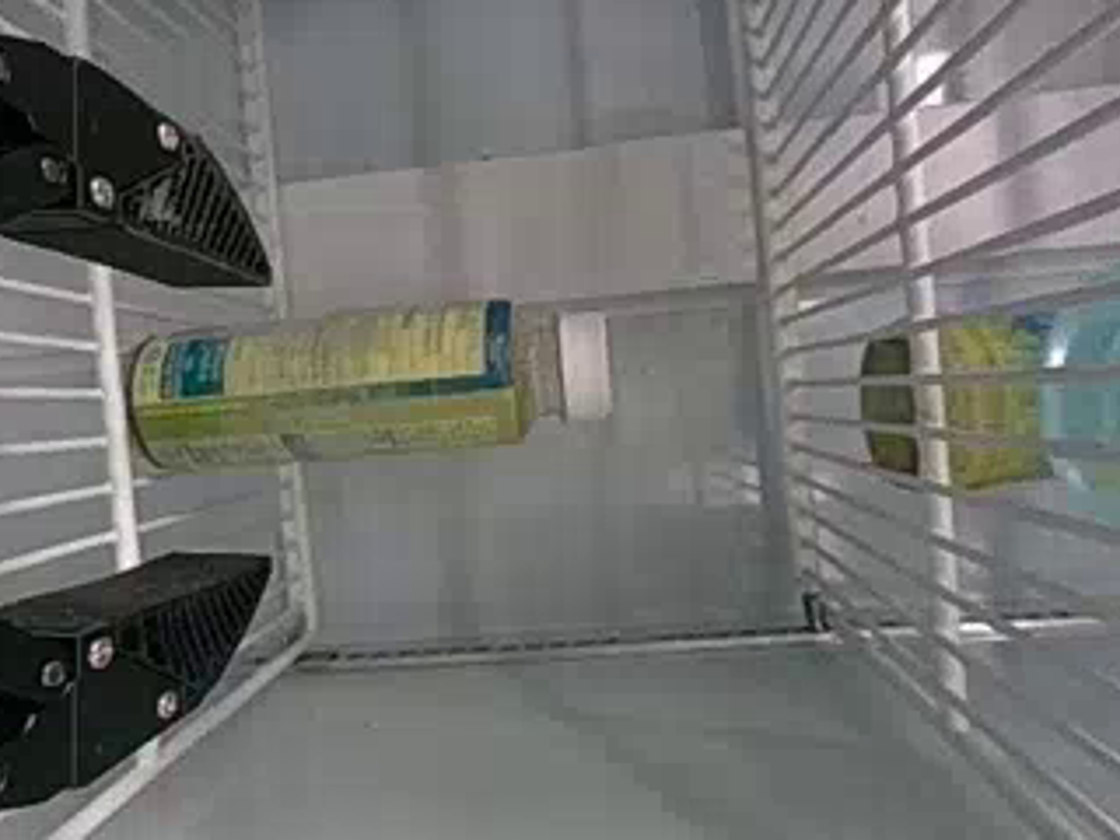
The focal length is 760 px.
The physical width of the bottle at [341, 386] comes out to 5.1 centimeters.
